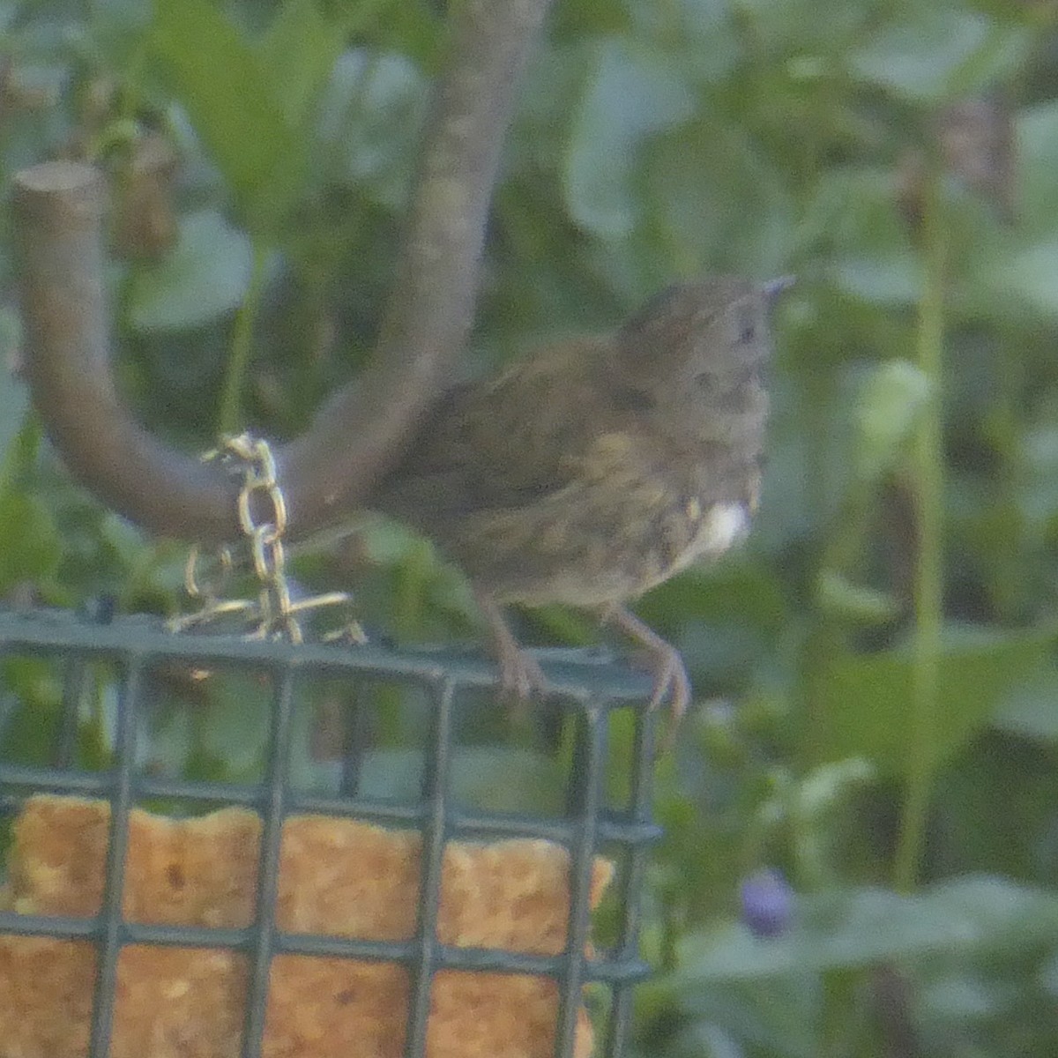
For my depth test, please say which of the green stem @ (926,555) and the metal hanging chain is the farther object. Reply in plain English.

My answer is the green stem.

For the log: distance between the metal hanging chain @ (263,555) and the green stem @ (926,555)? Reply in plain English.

18.9 centimetres

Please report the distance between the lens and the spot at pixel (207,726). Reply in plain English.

The depth is 63.0 centimetres.

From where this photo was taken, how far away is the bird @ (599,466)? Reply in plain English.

About 60.6 centimetres.

